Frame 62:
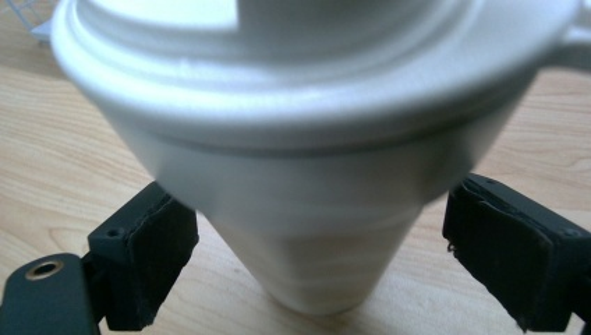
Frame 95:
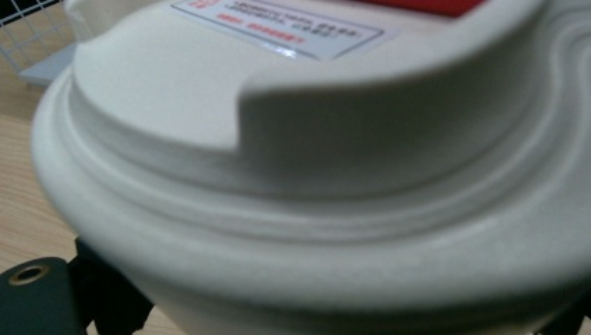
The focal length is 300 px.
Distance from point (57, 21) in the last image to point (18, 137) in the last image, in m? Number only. 0.323
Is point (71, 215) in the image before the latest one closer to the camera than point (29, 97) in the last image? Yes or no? yes
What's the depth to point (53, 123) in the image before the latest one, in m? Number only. 0.267
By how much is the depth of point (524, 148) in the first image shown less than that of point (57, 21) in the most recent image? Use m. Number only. 0.298
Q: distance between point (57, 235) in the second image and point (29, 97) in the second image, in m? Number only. 0.223
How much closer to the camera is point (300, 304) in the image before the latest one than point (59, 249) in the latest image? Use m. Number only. 0.068
